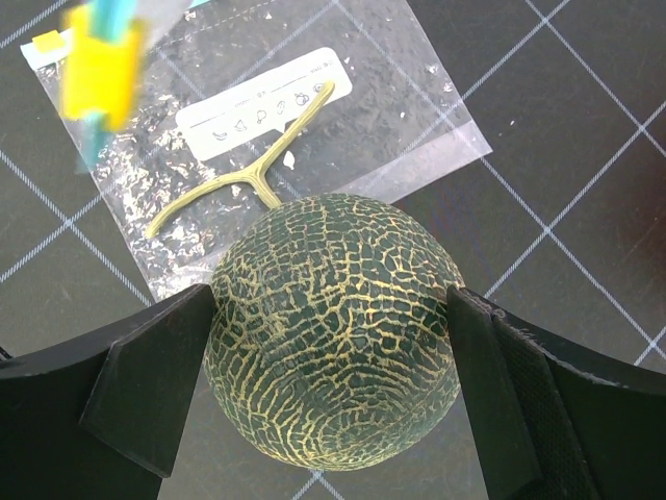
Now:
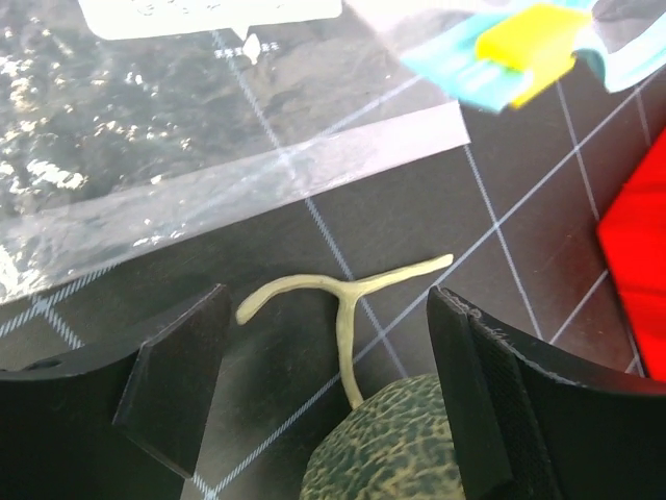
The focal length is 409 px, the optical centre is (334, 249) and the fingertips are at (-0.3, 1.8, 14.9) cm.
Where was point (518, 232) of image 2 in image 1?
[579, 230]
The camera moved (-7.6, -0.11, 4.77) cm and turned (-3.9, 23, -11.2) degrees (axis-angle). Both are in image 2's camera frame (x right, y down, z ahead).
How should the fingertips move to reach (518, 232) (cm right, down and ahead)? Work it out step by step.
Match in image 1: (579, 230)
Lens distortion: small
Corrected for the turn = (579, 230) rotated by (3.9, -23, 11.2) degrees = (394, 233)
Disparity in x = 394 - 518 = -124 px
Pixels from centre = 394 - 334 = 60 px
Depth = (focal length * move right - pixels from centre * move ahead) / disparity = (409 * (-7.6) - 60 * 4.77) / (-124) = (-3108.4 - 286.2) / (-124) = -3394.6 / (-124) = 27.4 cm
Right of the camera = (x - centre x) * depth / focal length = (518 - 334) * 27.4 / 409 = 12.3 cm
Down from the camera = (y - centre y) * depth / focal length = (232 - 249) * 27.4 / 409 = -1.1 cm
Offset = (right, down, depth) - fingertips = (12.3, -1.1, 27.4) - (-0.3, 1.8, 14.9) = (12.6, -2.9, 12.5) cm
Between the fingers? no
